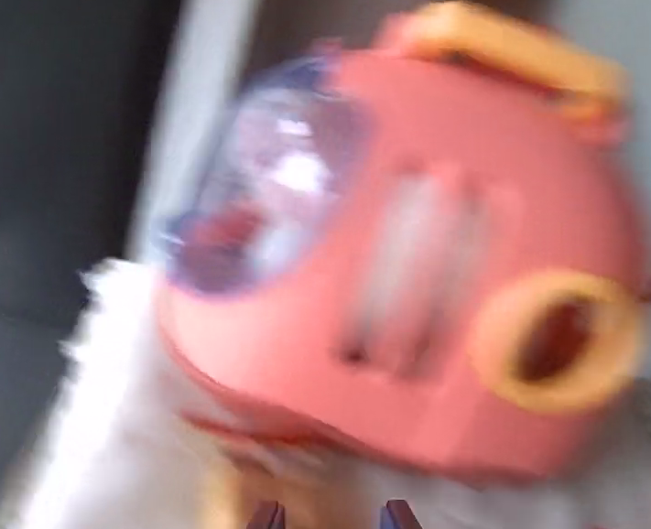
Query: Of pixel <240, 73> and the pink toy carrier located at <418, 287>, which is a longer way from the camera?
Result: pixel <240, 73>
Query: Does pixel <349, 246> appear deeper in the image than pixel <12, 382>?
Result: no
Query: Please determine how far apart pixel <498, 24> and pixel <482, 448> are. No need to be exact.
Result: approximately 0.17 metres
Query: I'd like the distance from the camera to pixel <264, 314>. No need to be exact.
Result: approximately 0.25 metres
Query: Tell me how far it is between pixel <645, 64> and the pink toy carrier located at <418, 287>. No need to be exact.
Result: approximately 1.21 metres
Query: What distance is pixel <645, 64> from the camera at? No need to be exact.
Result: approximately 1.21 metres
